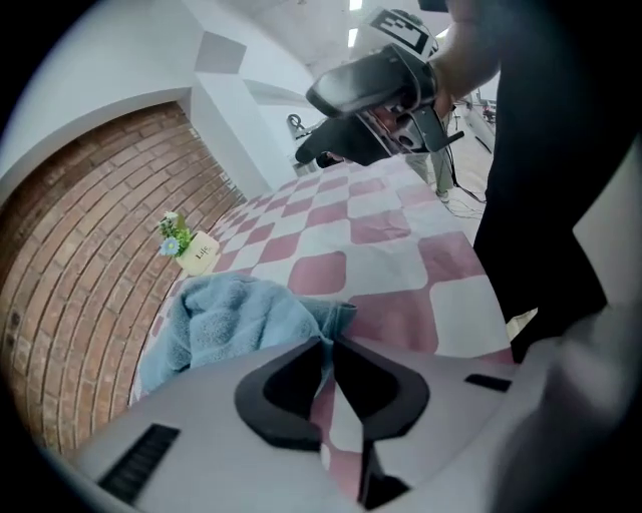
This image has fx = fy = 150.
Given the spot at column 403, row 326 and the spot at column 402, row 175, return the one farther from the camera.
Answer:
the spot at column 402, row 175
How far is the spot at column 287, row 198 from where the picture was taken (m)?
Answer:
0.425m
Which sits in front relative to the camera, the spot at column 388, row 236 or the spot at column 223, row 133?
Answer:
the spot at column 388, row 236
